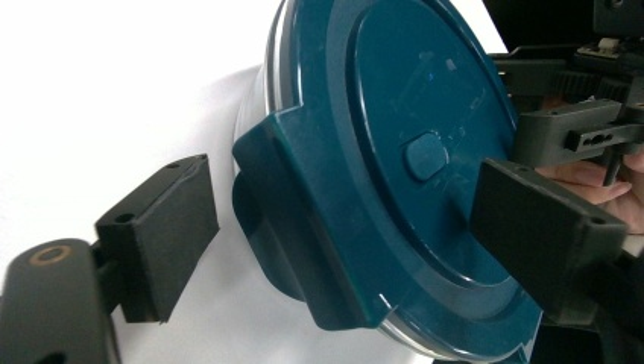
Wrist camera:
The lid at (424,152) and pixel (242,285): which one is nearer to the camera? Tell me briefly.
Between the lid at (424,152) and pixel (242,285), the lens is nearest to the lid at (424,152).
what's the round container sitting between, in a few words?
the two black gripper jaws
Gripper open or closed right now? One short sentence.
The gripper is open.
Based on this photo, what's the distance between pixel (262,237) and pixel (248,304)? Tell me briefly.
Between pixel (262,237) and pixel (248,304), the distance is 0.03 m.
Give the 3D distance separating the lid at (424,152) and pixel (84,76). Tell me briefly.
Measured point to point, the lid at (424,152) and pixel (84,76) are 0.11 m apart.
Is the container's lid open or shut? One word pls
Shut
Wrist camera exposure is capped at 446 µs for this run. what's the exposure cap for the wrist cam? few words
446 µs max
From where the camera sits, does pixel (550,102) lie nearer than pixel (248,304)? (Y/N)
N.
